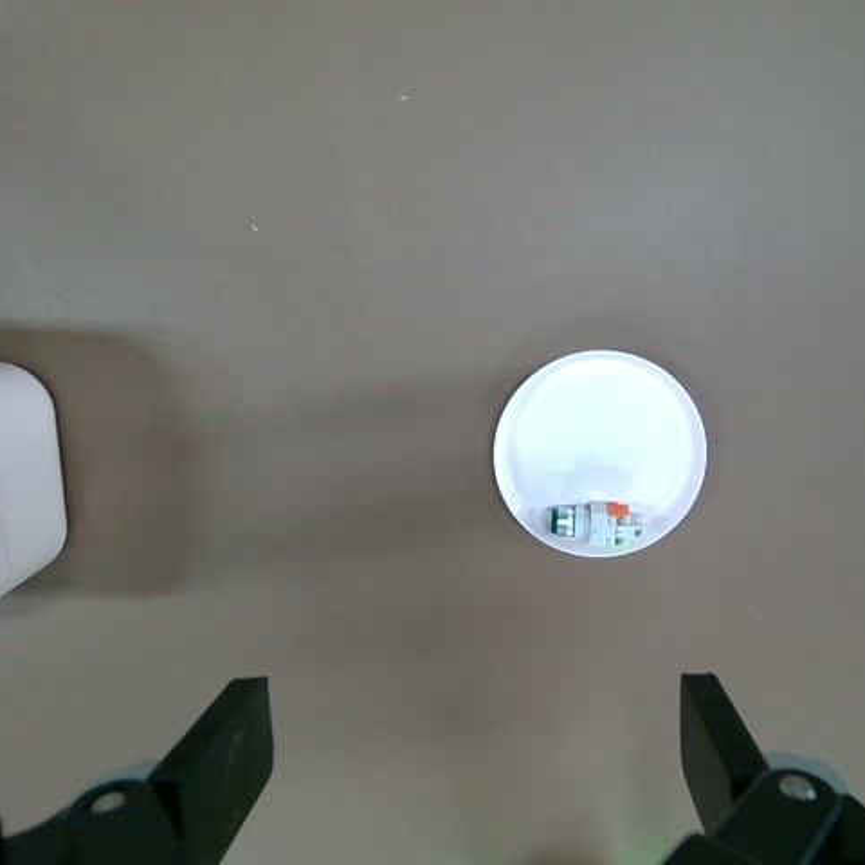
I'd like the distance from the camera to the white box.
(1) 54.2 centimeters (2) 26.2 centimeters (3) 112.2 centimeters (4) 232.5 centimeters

1

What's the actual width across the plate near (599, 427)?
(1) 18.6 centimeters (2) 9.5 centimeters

1

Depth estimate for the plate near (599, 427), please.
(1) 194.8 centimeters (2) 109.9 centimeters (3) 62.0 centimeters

3

